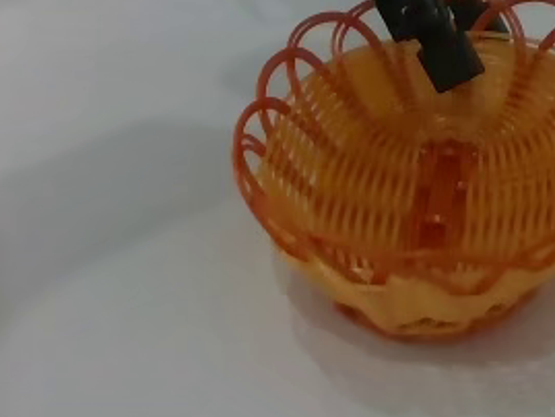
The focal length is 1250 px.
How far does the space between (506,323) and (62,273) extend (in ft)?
0.459

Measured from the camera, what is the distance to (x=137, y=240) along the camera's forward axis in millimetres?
413

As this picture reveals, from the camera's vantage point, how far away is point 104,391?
0.351 metres

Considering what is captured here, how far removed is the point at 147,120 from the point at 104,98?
0.093ft

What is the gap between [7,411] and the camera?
34.6cm

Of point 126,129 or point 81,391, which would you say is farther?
point 126,129

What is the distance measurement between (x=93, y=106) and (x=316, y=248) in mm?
169

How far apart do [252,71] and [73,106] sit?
0.074 meters

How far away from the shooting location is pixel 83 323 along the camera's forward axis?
1.236 ft

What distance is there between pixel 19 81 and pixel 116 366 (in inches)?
7.61

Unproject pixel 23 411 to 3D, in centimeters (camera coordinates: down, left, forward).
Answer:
(5.5, 6.9, 34.5)

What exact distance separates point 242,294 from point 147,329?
3.1 cm

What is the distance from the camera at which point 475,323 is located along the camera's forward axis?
363mm

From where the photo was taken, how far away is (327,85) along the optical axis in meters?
0.423

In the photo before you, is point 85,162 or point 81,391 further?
point 85,162

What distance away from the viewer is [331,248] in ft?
1.151

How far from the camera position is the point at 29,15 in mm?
570

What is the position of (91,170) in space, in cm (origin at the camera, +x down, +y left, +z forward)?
(-1.4, 6.7, 45.2)

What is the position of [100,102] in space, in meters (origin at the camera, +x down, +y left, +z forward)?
(-0.042, 0.070, 0.496)

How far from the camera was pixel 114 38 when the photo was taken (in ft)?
1.792
